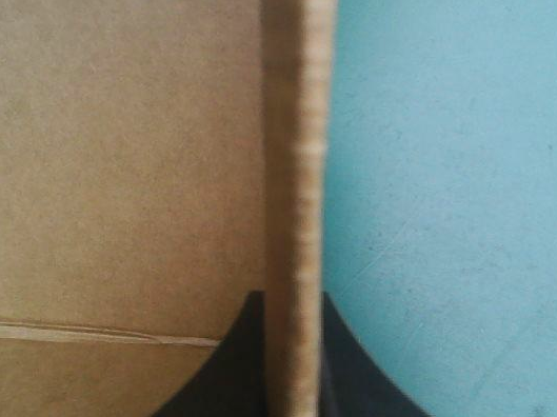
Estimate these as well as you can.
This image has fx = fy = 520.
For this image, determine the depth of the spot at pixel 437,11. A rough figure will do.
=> It's roughly 13 inches from the lens.
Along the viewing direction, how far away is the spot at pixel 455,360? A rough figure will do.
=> Depth: 11 inches.
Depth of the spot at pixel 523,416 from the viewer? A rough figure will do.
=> Roughly 11 inches.
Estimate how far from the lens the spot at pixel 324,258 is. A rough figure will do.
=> Close to 12 inches.
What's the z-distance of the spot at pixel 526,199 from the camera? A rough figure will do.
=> Approximately 12 inches.
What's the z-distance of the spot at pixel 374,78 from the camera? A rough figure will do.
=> It's about 13 inches away.
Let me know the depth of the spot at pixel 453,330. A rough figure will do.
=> I'd say 11 inches.
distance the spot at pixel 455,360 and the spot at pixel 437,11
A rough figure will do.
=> Around 8 inches, point to point.
